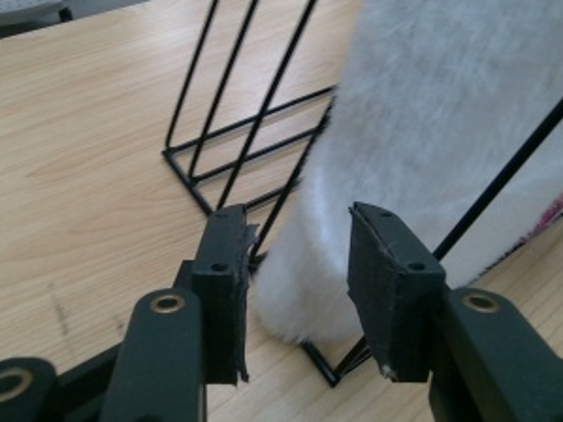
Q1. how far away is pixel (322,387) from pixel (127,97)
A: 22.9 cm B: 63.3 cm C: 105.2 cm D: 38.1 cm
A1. A: 22.9 cm

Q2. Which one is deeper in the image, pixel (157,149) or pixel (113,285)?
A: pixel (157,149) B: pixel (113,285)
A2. A: pixel (157,149)

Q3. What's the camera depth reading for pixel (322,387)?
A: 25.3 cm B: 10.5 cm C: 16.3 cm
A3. C: 16.3 cm

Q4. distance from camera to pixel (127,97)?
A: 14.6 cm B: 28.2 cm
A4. B: 28.2 cm

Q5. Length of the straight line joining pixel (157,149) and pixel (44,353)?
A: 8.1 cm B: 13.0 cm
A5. B: 13.0 cm

